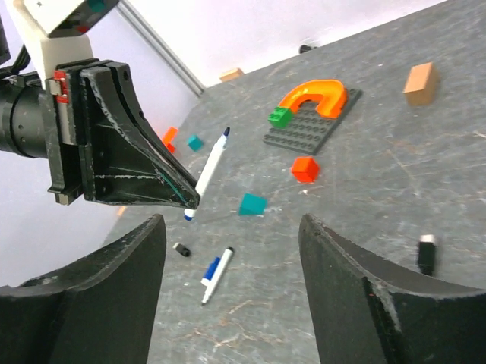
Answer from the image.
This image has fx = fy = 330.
After rotating the photo 90 degrees counterclockwise, is the dark baseplate lower or higher than the wooden block near 421,83?
a. lower
b. higher
=> a
If the photo were cut along a vertical line running between the wooden block near 421,83 and the black cap near 181,249, which piece would hold the wooden block near 421,83, the right or left one?
a. right
b. left
=> a
If a card slides sideways across the lens and the black cap near 181,249 is still visible after the dark baseplate is hidden, which side did the card come from, left or right?
a. left
b. right
=> b
If someone viewed this photo upside down, would the red brick near 304,168 look higher than the wooden block near 421,83 to them?
a. yes
b. no
=> a
